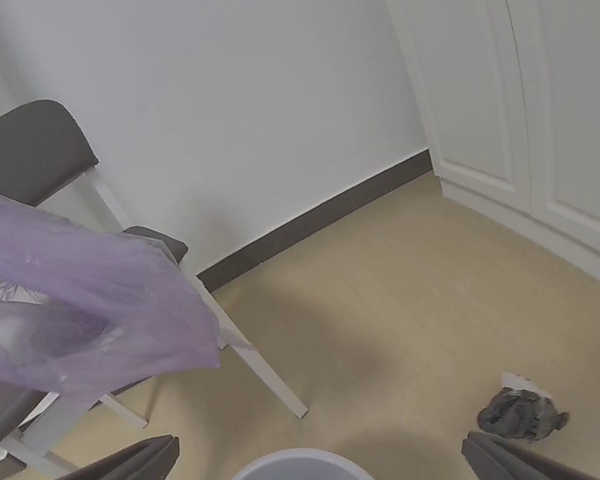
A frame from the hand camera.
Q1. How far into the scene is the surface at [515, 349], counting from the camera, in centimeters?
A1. I'd say 48.9 centimeters.

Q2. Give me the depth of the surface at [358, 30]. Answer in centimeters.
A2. Roughly 93.9 centimeters from the viewpoint.

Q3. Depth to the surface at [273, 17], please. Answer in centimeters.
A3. Estimated at 86.2 centimeters.

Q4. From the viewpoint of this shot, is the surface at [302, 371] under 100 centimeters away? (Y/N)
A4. Y

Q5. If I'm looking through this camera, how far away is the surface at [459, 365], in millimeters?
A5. The camera is 521 millimeters from the surface at [459, 365].

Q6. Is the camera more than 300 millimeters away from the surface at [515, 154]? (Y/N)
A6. Y

